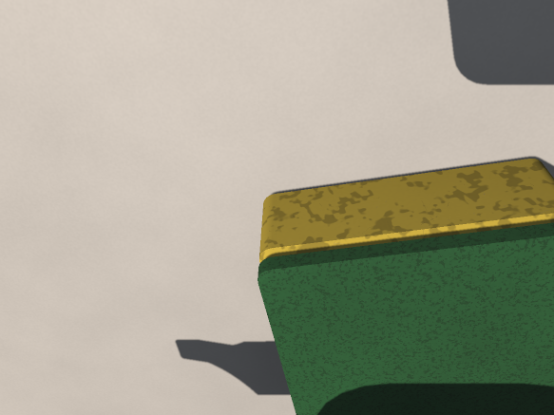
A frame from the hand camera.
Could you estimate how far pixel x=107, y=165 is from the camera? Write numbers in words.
Five inches

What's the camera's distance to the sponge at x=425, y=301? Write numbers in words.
Four inches

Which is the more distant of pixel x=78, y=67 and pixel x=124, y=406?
Pixel x=124, y=406

